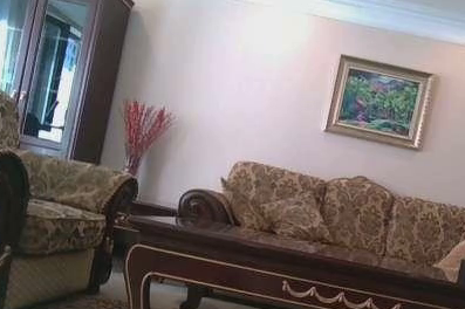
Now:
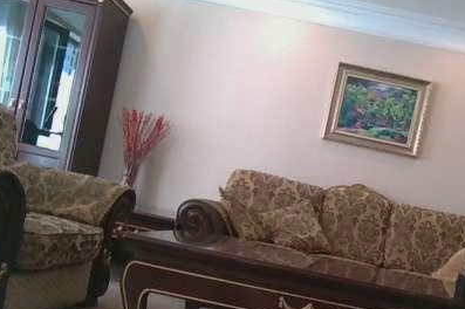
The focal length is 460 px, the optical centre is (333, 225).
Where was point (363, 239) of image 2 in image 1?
[365, 230]
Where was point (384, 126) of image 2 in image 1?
[386, 119]
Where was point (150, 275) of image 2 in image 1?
[153, 258]
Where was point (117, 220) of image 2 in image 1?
[119, 210]
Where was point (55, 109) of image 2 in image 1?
[56, 103]
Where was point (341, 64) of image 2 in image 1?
[342, 57]
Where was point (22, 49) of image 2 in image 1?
[24, 41]
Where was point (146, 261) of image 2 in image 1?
[149, 244]
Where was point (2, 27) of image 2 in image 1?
[4, 19]
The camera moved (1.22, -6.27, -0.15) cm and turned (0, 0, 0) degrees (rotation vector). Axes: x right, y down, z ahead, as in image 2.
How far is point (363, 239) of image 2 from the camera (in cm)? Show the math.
In image 1: (365, 230)
Lens distortion: small
Without the rotation = (365, 230) rotated by (0, 0, 0) degrees = (365, 230)
Shift in y = 230 − 239 = -9 px, too small to triangulate
Depth by eye ≈ 346.7 cm
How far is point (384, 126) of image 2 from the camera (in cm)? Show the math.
In image 1: (386, 119)
Lens distortion: small
Without the rotation = (386, 119) rotated by (0, 0, 0) degrees = (386, 119)
Shift in y = 119 − 126 = -7 px, too small to triangulate
Depth by eye ≈ 378.6 cm
